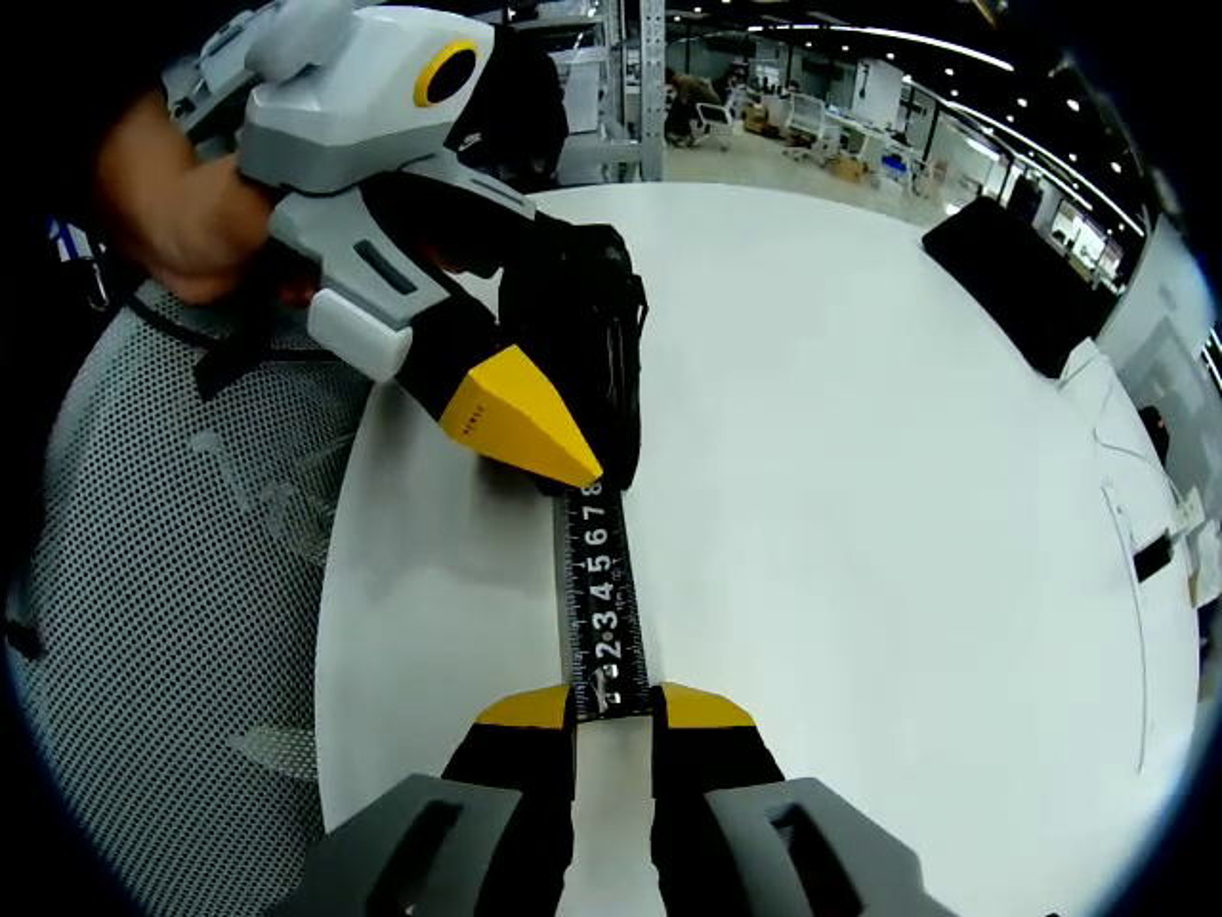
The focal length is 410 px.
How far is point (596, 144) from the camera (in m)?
0.660
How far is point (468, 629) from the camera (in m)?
0.139
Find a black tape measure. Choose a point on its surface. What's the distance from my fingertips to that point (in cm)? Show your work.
Where the fingertips would meet: pixel (626, 670), depth ≈ 12.5 cm
Black tape measure: pixel (608, 677), depth ≈ 10.6 cm
Ahead = object depth − fingertip depth = 10.6 − 12.5 = -1.9 cm
Right of the fingertips ≈ -0.6 cm
Down from the fingertips ≈ -0.7 cm
Distance = √(ahead² + right² + down²) = √((-1.9)² + (-0.6)² + (-0.7)²) = 2.1 cm
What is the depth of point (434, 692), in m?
0.126
